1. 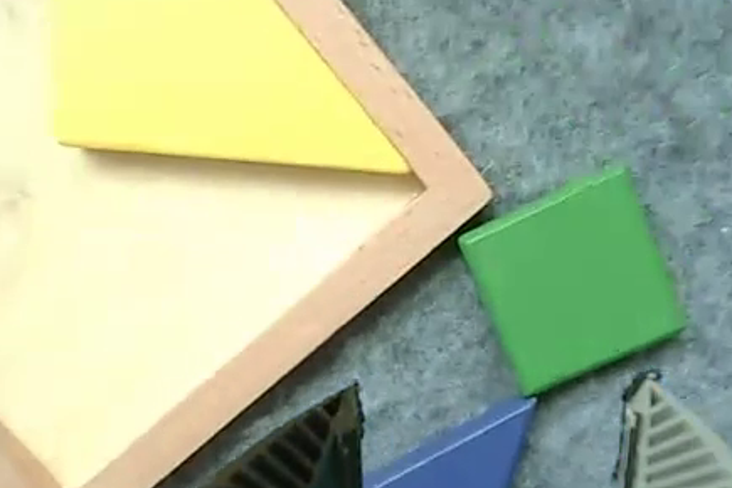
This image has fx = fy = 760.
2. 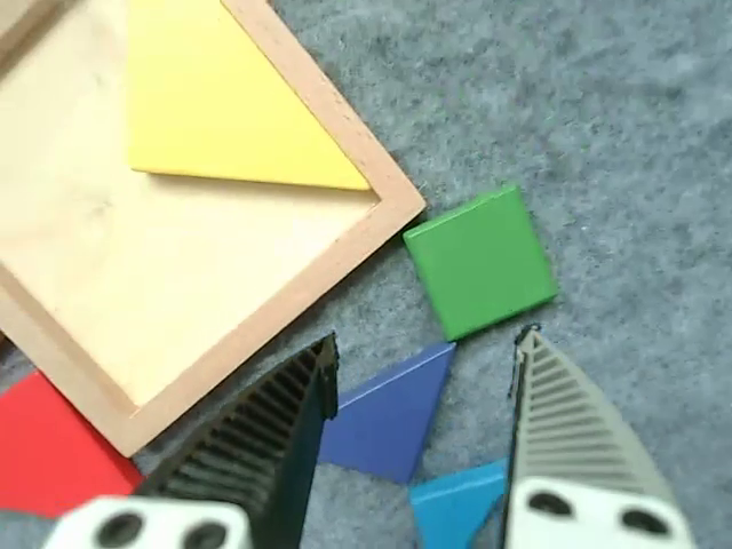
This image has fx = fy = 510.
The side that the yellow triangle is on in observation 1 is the left.
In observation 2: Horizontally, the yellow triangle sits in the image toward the left.
